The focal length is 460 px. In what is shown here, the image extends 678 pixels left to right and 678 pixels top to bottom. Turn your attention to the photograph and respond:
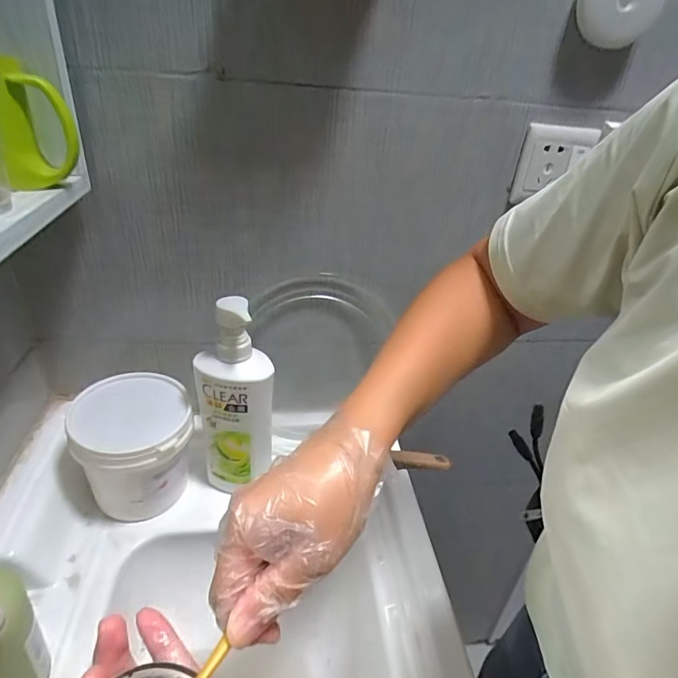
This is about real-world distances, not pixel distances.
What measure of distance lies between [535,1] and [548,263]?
33.8 centimetres

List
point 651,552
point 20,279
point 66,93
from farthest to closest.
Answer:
point 20,279 > point 66,93 > point 651,552

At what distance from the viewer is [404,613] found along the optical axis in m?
0.441

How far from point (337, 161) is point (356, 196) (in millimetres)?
45

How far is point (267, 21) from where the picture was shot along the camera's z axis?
42.5cm

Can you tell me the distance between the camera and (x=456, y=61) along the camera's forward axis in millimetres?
471

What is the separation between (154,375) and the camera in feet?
1.793

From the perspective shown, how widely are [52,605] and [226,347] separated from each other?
30.3cm

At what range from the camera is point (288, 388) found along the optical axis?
24.56 inches

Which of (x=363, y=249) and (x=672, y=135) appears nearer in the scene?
(x=672, y=135)

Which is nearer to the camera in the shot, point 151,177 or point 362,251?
point 151,177

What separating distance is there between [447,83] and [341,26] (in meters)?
0.151

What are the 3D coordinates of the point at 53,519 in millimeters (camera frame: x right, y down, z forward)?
(-307, 194, 495)

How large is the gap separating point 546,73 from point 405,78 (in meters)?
0.153

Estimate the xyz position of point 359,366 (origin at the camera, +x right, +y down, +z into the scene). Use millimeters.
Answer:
(29, 38, 632)

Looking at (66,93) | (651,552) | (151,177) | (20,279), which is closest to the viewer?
(651,552)

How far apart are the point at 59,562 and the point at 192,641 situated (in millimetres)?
171

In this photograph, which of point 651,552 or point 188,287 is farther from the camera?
point 188,287

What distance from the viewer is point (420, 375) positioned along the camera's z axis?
0.974ft

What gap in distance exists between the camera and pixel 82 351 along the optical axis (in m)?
0.584

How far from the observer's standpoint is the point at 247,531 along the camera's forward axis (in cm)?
22.3

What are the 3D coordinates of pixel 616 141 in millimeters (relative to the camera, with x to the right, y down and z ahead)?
(148, -105, 245)

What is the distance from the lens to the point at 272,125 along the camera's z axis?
1.682ft
